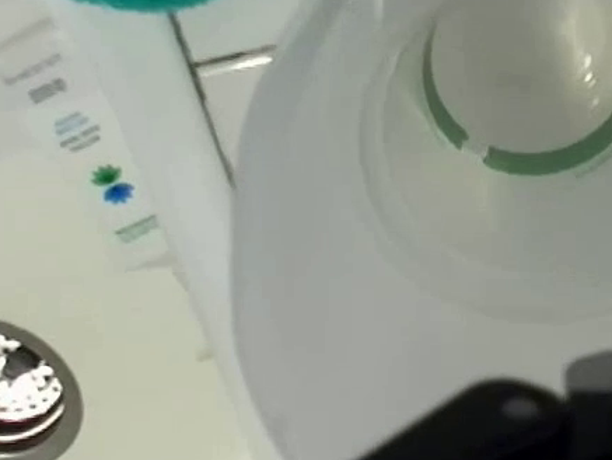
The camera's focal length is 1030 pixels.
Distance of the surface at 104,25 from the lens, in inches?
14.3 in.

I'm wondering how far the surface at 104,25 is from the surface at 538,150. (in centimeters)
Best guess: 15.2 cm.

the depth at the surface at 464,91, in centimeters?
It's about 34.5 cm away.

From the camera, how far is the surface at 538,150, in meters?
Around 0.353 m.

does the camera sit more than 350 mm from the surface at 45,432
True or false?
True.

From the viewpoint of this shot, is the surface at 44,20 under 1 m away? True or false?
True.

